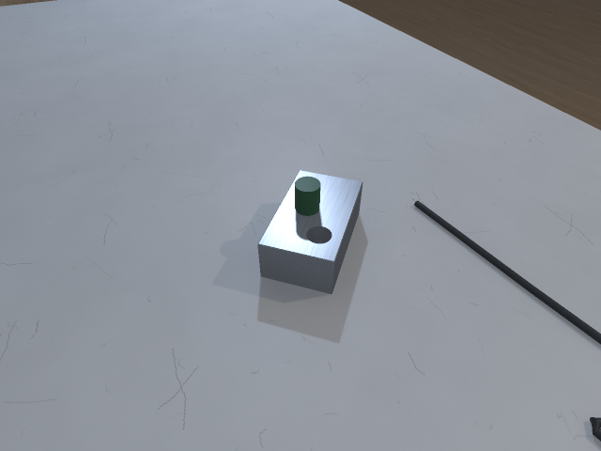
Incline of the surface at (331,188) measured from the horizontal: 0°
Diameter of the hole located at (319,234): 0.6 inches
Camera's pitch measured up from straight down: 48°
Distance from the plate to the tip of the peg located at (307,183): 0.7 inches
